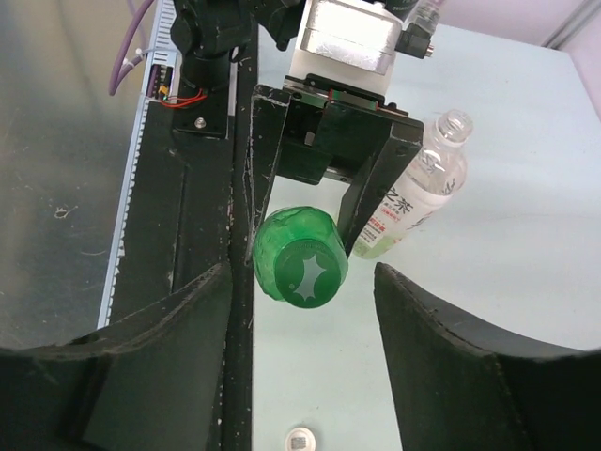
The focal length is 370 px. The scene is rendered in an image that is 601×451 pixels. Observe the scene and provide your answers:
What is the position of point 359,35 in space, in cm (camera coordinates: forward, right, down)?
(16.3, 2.4, -8.6)

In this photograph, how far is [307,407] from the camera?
394mm

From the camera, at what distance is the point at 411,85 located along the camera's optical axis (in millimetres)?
650

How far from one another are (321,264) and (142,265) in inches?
12.27

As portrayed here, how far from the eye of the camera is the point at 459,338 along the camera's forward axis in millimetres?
73

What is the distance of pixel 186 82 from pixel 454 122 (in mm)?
376

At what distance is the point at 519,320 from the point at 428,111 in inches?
14.36

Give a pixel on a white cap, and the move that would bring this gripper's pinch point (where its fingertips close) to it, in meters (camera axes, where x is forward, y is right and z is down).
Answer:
[300,438], offset (0.229, -0.003, 0.202)

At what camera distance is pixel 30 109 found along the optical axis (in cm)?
45.5

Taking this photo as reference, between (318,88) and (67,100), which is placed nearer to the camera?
(318,88)

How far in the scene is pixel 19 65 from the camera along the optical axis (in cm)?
47.8

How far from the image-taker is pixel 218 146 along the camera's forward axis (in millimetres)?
499

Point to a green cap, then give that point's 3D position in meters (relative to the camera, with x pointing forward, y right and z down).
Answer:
(303, 271), at (0.163, 0.000, 0.019)

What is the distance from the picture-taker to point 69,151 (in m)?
0.45

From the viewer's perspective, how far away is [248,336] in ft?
1.36

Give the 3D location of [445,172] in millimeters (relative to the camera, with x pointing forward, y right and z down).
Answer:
(326, 126, -49)

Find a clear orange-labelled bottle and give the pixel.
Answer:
[413,193]

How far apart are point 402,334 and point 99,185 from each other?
1.440 feet

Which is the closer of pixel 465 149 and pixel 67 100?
pixel 67 100
